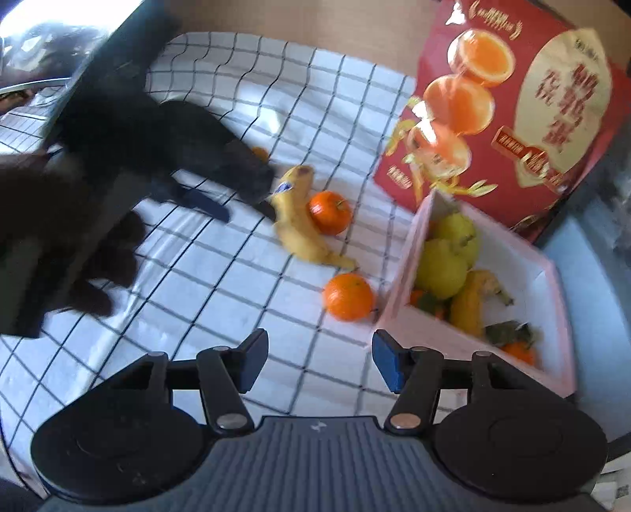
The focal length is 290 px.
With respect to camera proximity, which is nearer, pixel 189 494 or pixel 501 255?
pixel 189 494

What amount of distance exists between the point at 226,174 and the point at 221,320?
0.119m

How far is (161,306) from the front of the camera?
0.216 m

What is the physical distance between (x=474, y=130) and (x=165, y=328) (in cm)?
37.1

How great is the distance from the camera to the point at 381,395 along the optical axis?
21.2 cm

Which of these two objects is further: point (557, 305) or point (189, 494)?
point (557, 305)

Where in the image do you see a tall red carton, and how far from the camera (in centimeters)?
(512, 110), 24.5 centimeters

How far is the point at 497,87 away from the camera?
0.789 ft

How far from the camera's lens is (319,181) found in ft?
1.271

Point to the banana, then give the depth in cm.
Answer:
(300, 221), 27.8 cm

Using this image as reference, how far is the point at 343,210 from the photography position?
299 mm

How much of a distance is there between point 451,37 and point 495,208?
8.65 inches

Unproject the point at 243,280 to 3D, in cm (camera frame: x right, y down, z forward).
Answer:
(-6.8, 1.5, 25.5)

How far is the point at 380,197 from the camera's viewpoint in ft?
1.303

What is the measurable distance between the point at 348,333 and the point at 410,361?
6.07 inches

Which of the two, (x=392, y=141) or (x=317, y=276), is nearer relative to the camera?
(x=317, y=276)

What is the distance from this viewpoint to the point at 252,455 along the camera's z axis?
0.151 ft

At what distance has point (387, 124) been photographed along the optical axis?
16.05 inches

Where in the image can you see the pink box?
[409,257]

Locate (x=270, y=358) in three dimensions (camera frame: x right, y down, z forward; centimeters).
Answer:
(-3.7, 7.2, 21.3)
